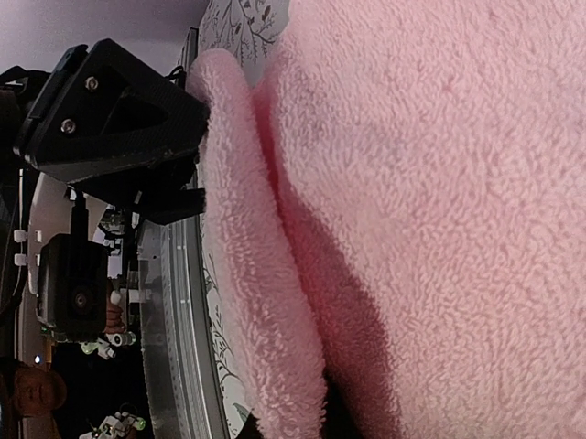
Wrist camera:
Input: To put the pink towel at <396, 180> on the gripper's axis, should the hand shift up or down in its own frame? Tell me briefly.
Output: It's up.
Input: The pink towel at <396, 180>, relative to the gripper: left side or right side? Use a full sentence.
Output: Compared with the jaws, the pink towel at <396, 180> is off to the right.
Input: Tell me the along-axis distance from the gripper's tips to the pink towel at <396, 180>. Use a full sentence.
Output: The fingertips would come level with the pink towel at <396, 180> after a forward move of 0.5 inches.
